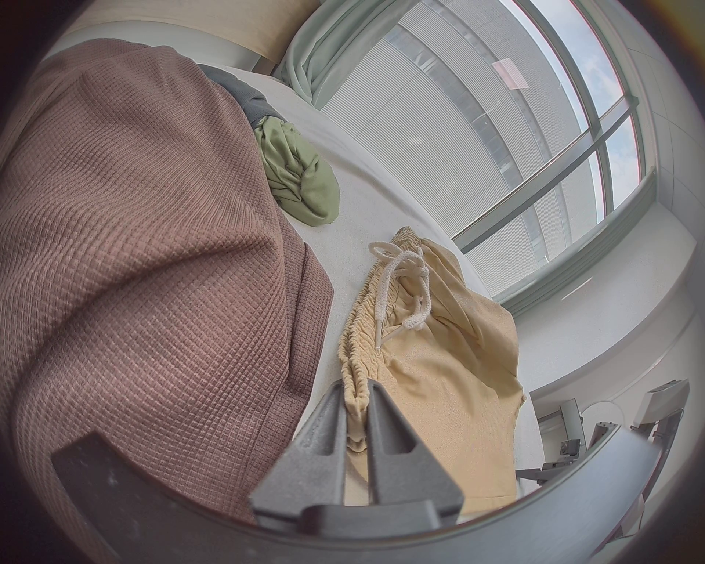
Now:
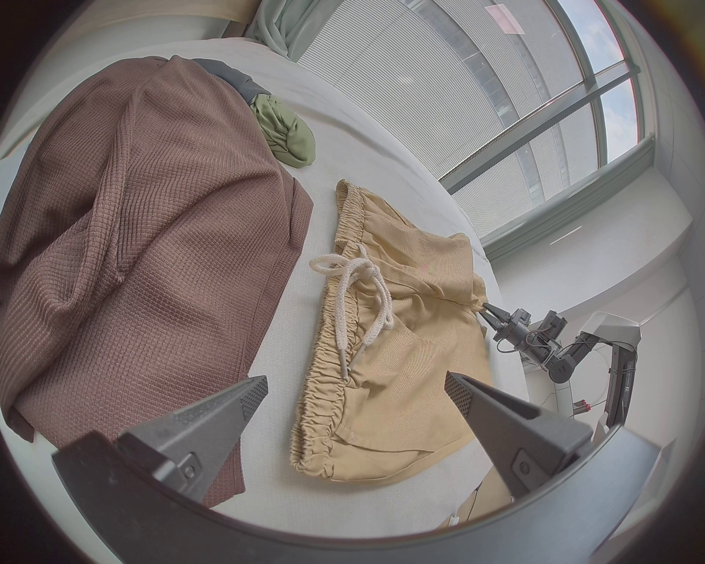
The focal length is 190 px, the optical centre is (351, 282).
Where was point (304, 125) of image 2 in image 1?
[327, 167]
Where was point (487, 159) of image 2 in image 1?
[500, 218]
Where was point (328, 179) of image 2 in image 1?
[354, 245]
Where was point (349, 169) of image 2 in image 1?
[377, 231]
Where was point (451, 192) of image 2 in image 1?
[463, 252]
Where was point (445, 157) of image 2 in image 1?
[458, 216]
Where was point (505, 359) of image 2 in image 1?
[530, 438]
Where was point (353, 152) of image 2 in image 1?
[379, 210]
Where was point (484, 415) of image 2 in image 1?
on the gripper
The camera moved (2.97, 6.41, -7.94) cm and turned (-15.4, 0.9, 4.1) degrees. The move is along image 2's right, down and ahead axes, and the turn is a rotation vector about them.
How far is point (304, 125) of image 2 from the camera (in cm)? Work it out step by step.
Match in image 1: (327, 167)
Lens distortion: too large to triangulate
Depth by eye ~ 21.6 cm
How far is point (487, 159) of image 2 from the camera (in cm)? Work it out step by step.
Match in image 1: (500, 218)
Lens distortion: too large to triangulate
Depth by eye ~ 101.0 cm
